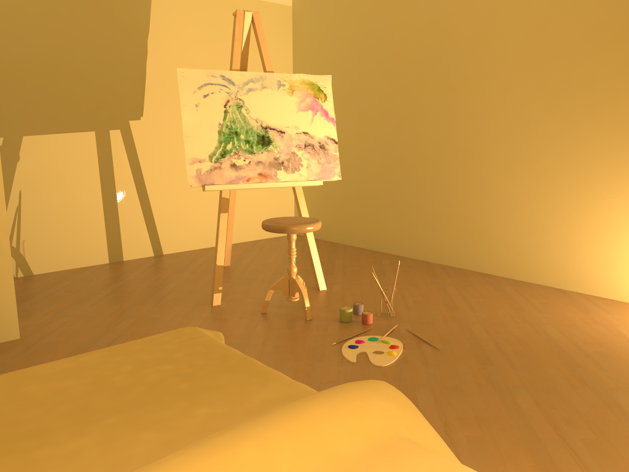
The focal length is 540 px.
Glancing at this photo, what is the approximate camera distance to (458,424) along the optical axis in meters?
1.98

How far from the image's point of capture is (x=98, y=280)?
13.1 feet

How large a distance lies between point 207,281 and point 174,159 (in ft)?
4.60

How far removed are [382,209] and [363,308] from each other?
70.8 inches

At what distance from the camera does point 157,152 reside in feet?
15.4

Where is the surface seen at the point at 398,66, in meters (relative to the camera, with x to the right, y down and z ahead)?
(0.70, -1.41, 4.52)

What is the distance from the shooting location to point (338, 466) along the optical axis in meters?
1.02

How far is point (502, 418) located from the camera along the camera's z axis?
6.62ft

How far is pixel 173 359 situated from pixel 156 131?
351cm

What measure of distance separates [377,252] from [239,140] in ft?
6.41

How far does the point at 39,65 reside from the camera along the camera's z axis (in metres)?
3.99

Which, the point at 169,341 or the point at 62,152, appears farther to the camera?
the point at 62,152

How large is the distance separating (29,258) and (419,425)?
12.4 ft

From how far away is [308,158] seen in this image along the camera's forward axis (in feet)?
11.9

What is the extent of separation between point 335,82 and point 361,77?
0.33m

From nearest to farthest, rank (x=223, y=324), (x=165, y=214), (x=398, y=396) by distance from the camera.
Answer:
1. (x=398, y=396)
2. (x=223, y=324)
3. (x=165, y=214)

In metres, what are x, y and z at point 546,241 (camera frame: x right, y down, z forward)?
(1.60, 0.04, 3.75)

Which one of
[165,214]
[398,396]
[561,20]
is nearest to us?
[398,396]

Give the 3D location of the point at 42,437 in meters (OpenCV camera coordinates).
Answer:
(-0.56, 0.42, 1.13)

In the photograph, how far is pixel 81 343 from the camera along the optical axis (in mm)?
2769

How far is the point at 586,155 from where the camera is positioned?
3479 millimetres

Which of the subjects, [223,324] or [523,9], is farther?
[523,9]

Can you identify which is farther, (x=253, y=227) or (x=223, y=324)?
(x=253, y=227)
